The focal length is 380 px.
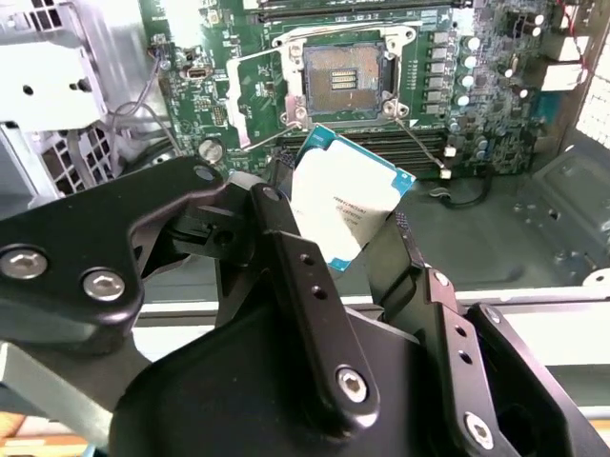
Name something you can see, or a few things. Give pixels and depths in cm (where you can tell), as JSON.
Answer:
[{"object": "cpu cover", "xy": [234, 94], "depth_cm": 24.3}, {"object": "thin wire lever", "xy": [420, 144]}]

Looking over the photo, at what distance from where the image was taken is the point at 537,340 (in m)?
0.209

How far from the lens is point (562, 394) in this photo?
9.2 cm

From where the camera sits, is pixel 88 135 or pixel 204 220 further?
pixel 88 135

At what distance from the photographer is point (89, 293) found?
6.2 cm

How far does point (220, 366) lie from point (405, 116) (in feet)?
0.921

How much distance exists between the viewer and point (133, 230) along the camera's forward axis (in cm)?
7.9

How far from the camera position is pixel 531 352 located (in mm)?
105

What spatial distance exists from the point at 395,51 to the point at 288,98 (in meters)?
0.085

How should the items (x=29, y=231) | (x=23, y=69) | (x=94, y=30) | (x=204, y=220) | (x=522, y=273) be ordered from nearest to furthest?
(x=29, y=231)
(x=204, y=220)
(x=23, y=69)
(x=522, y=273)
(x=94, y=30)

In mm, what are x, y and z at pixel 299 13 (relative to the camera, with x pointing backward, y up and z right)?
(-261, 148, -3)

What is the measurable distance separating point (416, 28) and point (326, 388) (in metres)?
0.275

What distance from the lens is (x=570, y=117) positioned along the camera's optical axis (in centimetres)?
27.1

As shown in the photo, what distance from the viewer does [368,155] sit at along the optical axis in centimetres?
14.4

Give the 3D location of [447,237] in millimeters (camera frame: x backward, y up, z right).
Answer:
(-275, -9, 105)

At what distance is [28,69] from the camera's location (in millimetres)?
208

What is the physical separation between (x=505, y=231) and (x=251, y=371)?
0.848 feet
